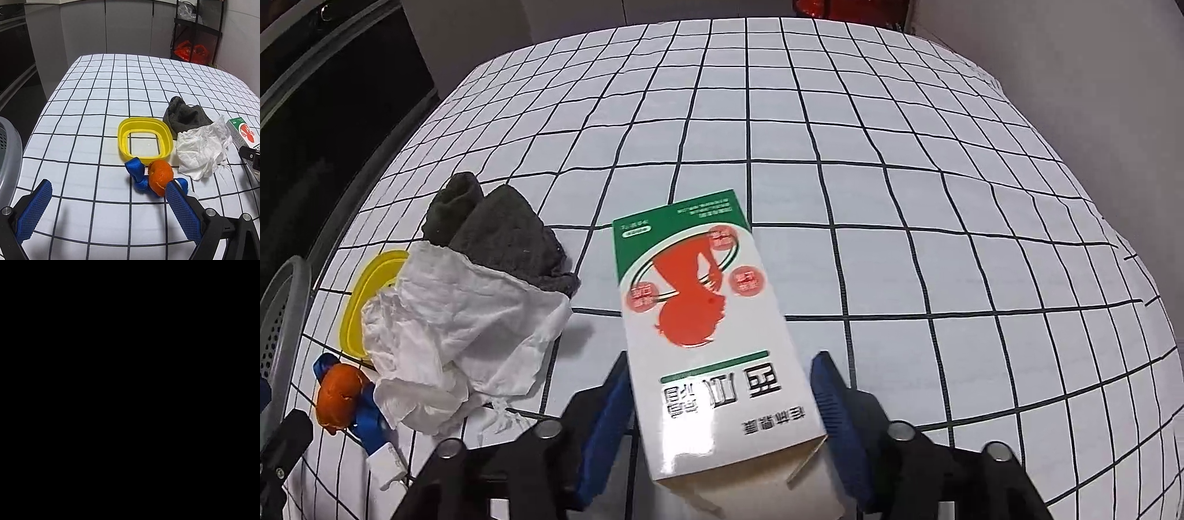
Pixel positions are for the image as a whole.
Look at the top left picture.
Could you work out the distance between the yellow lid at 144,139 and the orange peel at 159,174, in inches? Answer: ~3.3 in
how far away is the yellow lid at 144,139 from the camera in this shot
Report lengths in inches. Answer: ~8.3 in
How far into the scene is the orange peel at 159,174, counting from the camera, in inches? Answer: ~5.2 in
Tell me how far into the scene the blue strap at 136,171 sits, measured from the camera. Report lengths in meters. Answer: ~0.140 m
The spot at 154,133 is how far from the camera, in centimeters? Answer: ~21.8 cm
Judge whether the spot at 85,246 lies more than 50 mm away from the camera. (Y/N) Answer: Y
